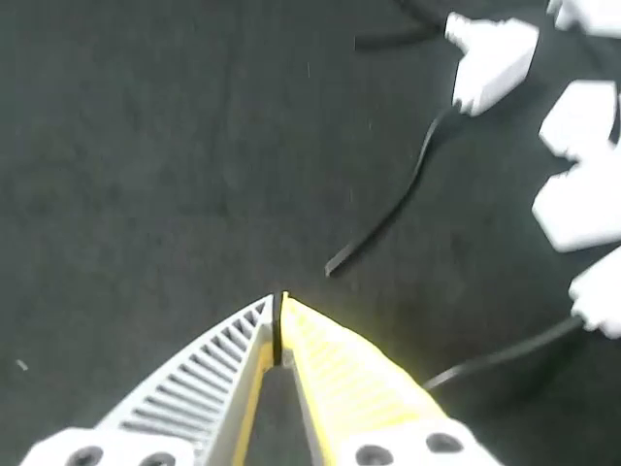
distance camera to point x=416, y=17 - 302 mm
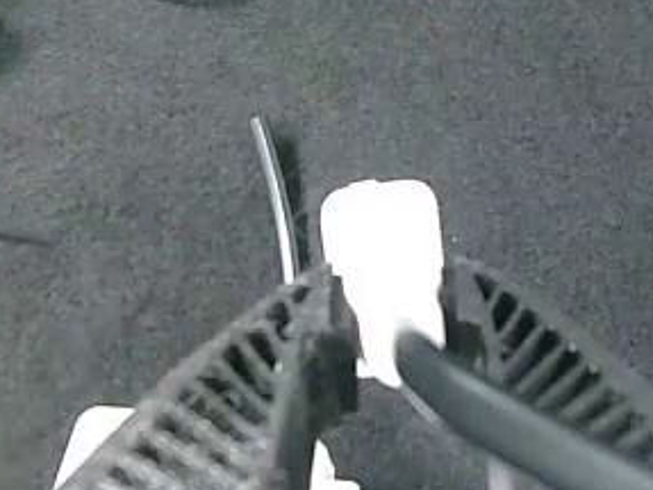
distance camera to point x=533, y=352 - 114 mm
